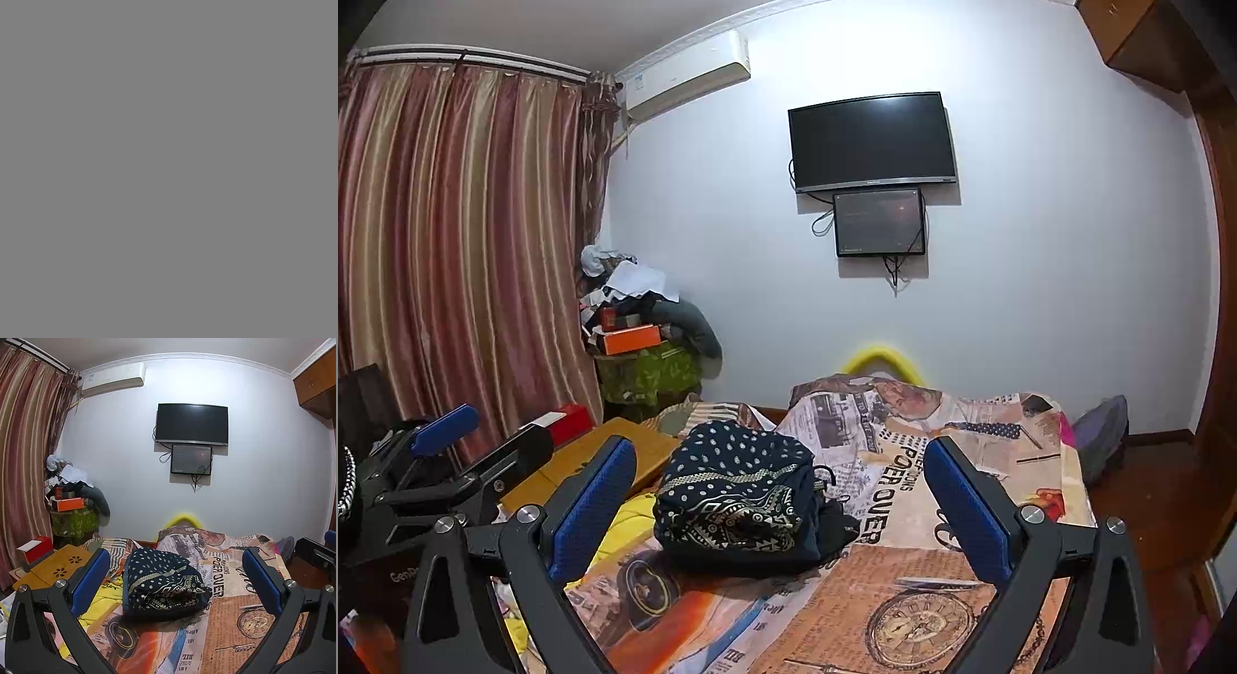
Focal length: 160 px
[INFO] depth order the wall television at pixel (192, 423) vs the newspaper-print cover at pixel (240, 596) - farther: the wall television
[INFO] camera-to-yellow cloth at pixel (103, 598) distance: 0.4 metres
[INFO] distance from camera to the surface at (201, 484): 1.5 metres
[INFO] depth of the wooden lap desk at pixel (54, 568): 0.5 metres
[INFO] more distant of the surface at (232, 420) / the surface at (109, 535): the surface at (109, 535)
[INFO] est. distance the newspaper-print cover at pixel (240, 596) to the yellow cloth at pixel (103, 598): 0.4 metres
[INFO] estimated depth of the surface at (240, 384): 1.3 metres
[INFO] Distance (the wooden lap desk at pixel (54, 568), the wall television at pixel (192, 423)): 1.5 metres
